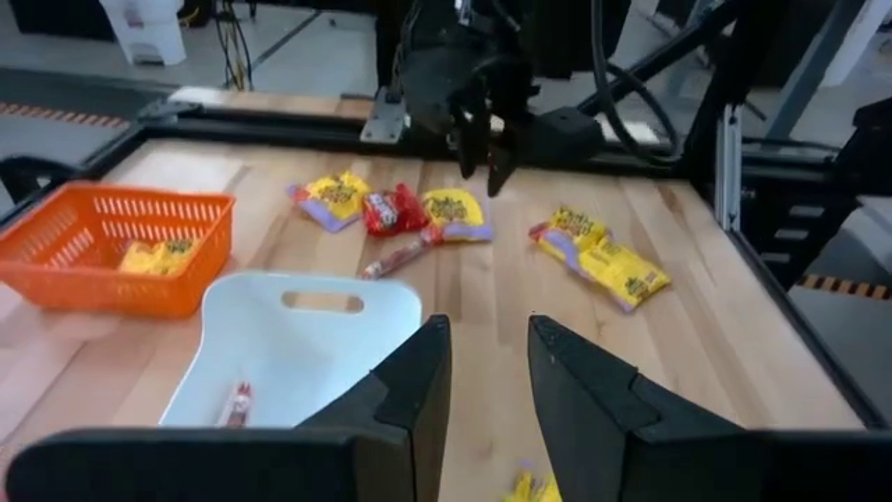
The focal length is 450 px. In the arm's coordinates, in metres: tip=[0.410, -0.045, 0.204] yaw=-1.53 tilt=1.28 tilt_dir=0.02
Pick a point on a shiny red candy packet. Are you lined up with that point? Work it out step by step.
Shiny red candy packet: pixel (395, 215)
Spot straight below the gripper: below the picture
Error right in the picture ≈ -0.054 m
Error up in the picture ≈ 0.322 m
Picture right, in the arm's axes = (cos(yaw), sin(yaw)) = (cos(-1.53), sin(-1.53)) = (0.041, -0.999)
Picture up, in the arm's axes = (-sin(yaw), cos(yaw)) = (0.999, 0.041)
Move = error right × picture right + error up × picture up = -0.054 × (0.041, -0.999) + 0.322 × (0.999, 0.041) = (0.319, 0.067) m
Goal = tip + move = (0.410, -0.045) + (0.319, 0.067) = (0.729, 0.022) m
Distance to move = √(0.319² + 0.067²) = 0.326 m
Lined up (within 0.02 m)? 0.326 ≥ 0.02, so no
